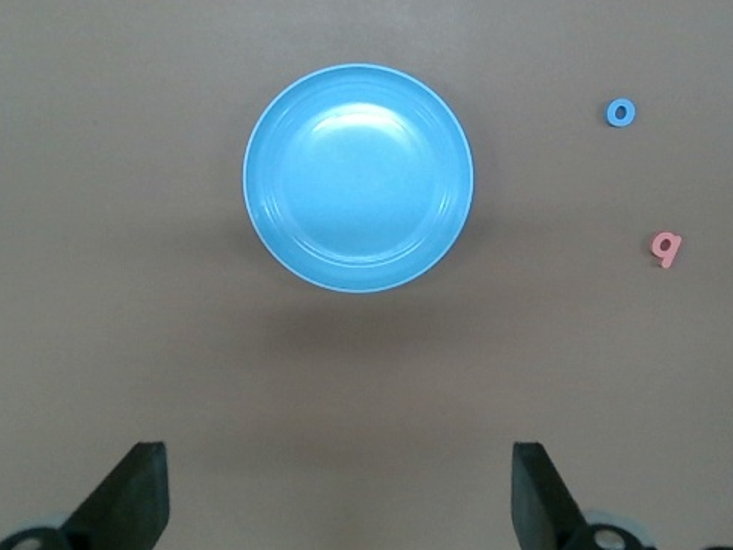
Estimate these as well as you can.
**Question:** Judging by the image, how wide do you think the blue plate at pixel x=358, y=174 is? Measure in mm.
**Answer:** 196 mm.

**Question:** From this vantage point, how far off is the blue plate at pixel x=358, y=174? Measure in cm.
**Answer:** 51.9 cm.

